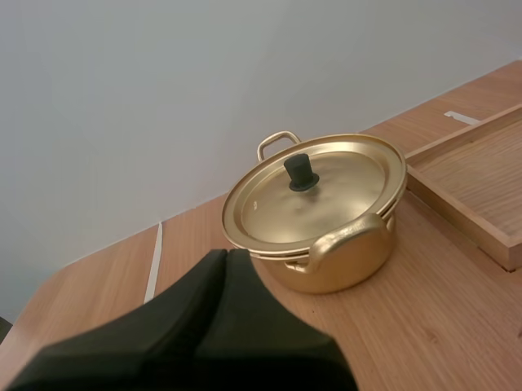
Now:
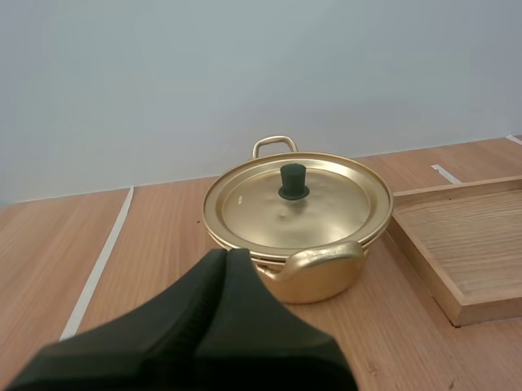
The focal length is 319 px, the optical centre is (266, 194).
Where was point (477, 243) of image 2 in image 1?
[512, 179]
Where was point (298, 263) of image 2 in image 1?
[320, 250]
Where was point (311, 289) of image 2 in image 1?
[348, 272]
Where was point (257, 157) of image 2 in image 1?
[262, 160]
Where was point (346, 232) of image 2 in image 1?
[365, 206]
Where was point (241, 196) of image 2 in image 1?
[255, 202]
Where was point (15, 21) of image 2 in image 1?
[16, 106]
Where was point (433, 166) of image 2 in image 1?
[446, 114]
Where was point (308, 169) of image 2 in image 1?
[313, 156]
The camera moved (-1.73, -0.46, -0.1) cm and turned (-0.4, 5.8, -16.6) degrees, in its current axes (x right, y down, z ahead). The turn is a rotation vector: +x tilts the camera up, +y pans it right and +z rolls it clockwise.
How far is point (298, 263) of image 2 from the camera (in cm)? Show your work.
Match in image 1: (320, 250)
Lens distortion: small
With the camera's turn undone = (320, 250) rotated by (0.4, -5.8, 16.6) degrees = (270, 256)
Shift in x = 270 - 298 = -28 px
Pixels from centre = 270 - 266 = 4 px
Depth = (focal length * move right - pixels from centre * move ahead) / shift = (319 * (-1.73) - 4 * (-0.1)) / (-28) = (-551.87 - (-0.4)) / (-28) = -551.47 / (-28) = 19.7 cm
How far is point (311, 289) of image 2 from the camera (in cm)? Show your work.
Match in image 1: (348, 272)
Lens distortion: small
With the camera's turn undone = (348, 272) rotated by (0.4, -5.8, 16.6) degrees = (290, 284)
Shift in x = 290 - 311 = -21 px
Pixels from centre = 290 - 266 = 24 px
Depth = (focal length * move right - pixels from centre * move ahead) / shift = (319 * (-1.73) - 24 * (-0.1)) / (-21) = (-551.87 - (-2.4)) / (-21) = -549.47 / (-21) = 26.2 cm
